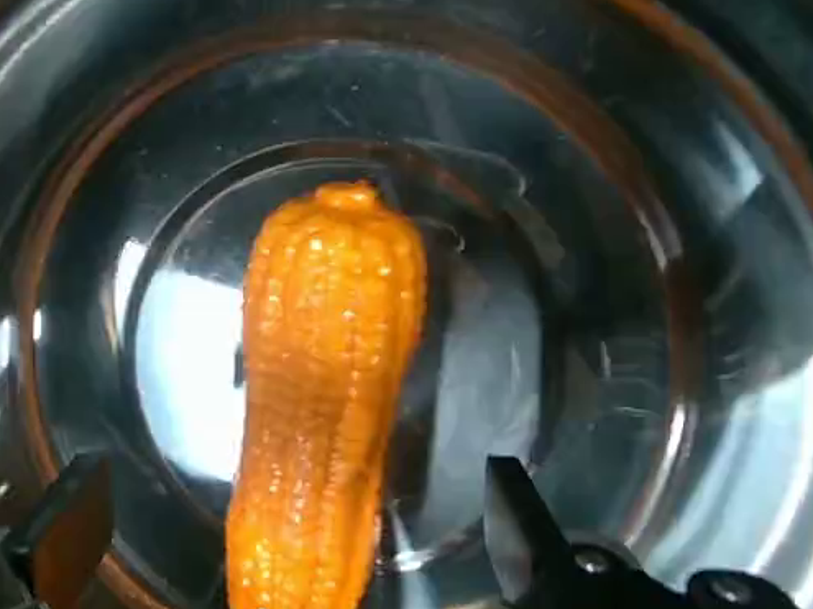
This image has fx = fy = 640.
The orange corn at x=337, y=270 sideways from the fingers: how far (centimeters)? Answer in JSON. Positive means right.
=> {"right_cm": 0.9}
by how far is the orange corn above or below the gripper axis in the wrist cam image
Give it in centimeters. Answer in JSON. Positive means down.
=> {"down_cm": -4.8}
